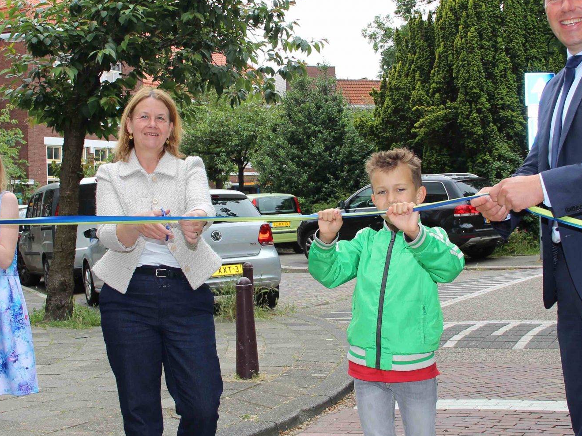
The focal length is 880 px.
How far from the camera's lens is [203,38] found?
991 cm

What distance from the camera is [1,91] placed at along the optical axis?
10.6m

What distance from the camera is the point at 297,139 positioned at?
101 ft

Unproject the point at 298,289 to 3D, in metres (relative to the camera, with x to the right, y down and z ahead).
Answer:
(0.14, 1.30, 16.00)

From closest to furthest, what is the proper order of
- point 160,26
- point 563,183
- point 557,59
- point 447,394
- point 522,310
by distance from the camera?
1. point 563,183
2. point 447,394
3. point 160,26
4. point 522,310
5. point 557,59

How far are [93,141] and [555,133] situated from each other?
5479 cm

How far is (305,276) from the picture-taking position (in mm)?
18717

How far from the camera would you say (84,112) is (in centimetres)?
975

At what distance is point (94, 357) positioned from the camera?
8.10 meters

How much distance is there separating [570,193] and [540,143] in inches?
21.4

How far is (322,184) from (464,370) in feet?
74.7

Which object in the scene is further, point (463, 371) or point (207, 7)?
point (207, 7)

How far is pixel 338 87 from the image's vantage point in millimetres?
34214

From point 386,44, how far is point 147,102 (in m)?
31.3

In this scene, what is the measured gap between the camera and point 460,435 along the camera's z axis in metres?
5.43

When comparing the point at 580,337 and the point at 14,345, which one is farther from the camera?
the point at 14,345

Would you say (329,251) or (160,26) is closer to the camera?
(329,251)

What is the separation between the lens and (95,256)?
1265 cm

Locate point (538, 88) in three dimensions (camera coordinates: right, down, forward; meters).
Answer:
(2.17, -1.13, 7.71)

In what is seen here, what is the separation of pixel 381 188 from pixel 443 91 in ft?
73.5

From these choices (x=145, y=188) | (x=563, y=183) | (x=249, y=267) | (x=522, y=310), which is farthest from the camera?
(x=522, y=310)

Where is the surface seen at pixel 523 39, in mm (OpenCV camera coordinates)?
(6656, -5089, 25186)

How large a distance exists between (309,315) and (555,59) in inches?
697
